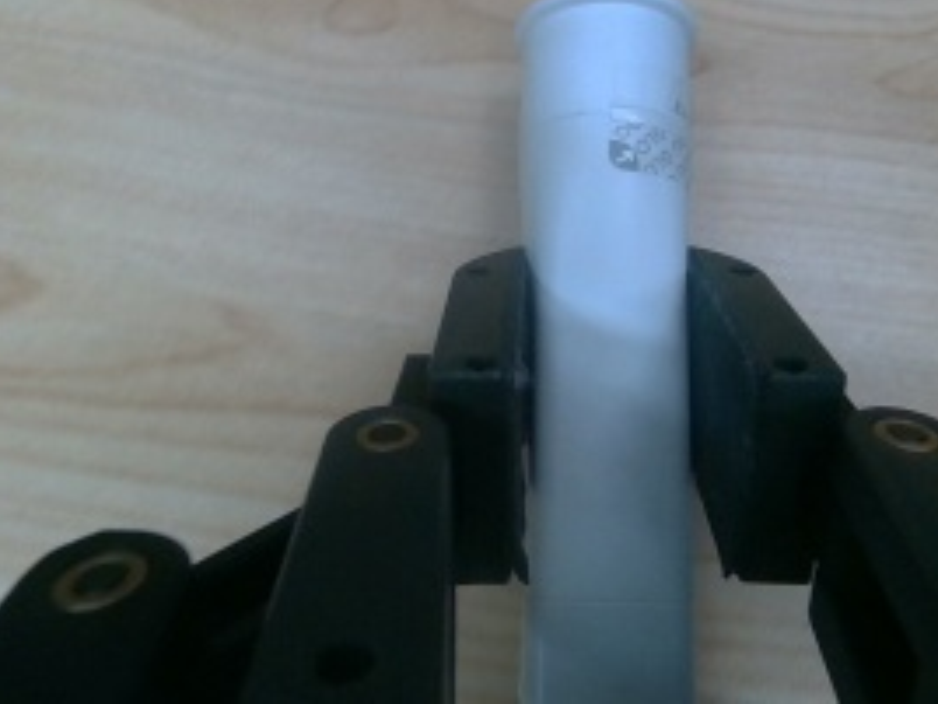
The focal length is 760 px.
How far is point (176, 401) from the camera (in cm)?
11.0
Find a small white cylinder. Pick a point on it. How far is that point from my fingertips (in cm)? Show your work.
Where the fingertips would meet: at (586, 341), depth ≈ 11.2 cm
Small white cylinder: at (607, 29), depth ≈ 8.5 cm
Ahead = object depth − fingertip depth = 8.5 − 11.2 = -2.7 cm
Right of the fingertips ≈ 0.0 cm
Down from the fingertips ≈ -3.7 cm
Straight-line distance = √(ahead² + right² + down²) = √((-2.7)² + 0.0² + (-3.7)²) = 4.6 cm
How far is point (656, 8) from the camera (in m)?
0.09
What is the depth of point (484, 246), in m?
0.12
